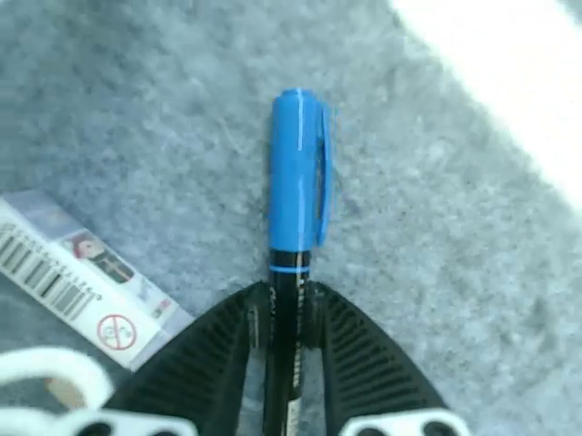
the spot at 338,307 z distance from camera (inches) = 4.3
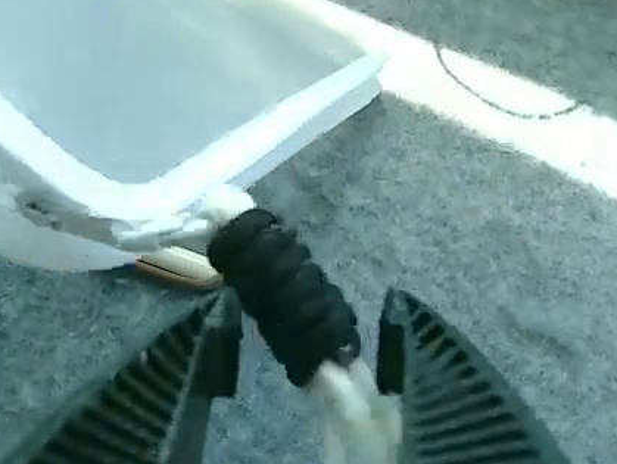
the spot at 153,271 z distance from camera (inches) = 10.0
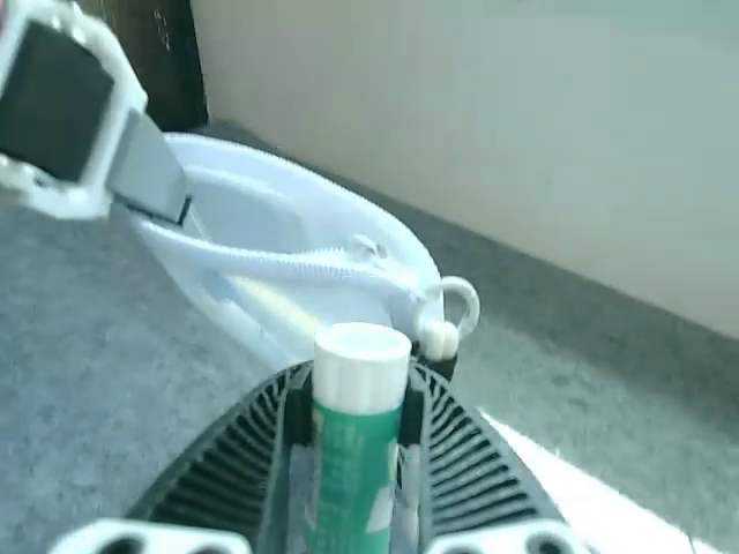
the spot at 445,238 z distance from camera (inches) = 20.9
